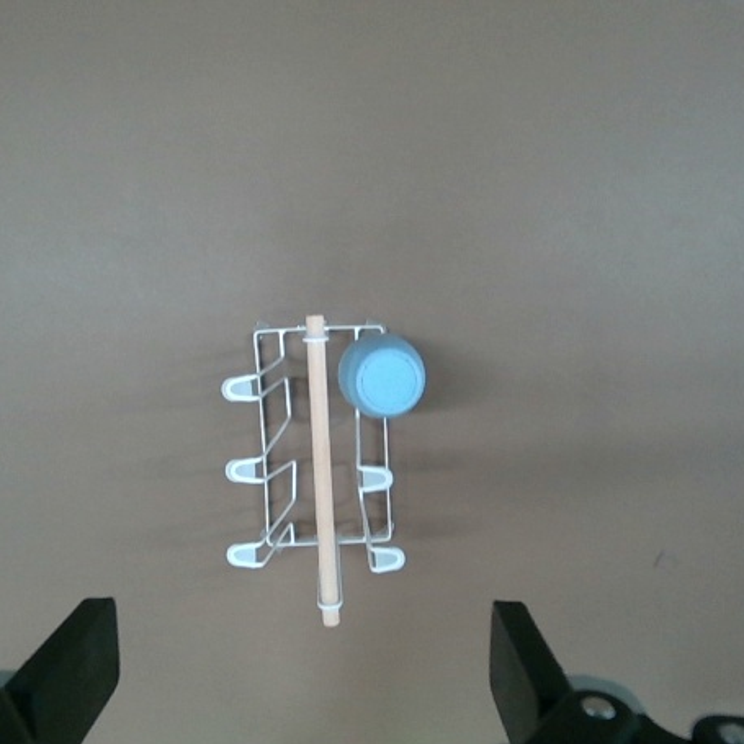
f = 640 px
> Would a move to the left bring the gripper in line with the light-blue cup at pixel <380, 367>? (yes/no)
no
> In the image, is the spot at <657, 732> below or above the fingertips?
below
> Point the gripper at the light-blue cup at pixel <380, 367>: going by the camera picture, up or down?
up
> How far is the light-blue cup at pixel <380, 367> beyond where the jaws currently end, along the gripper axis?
34.1 cm
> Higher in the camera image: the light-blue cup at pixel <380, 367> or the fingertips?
the light-blue cup at pixel <380, 367>
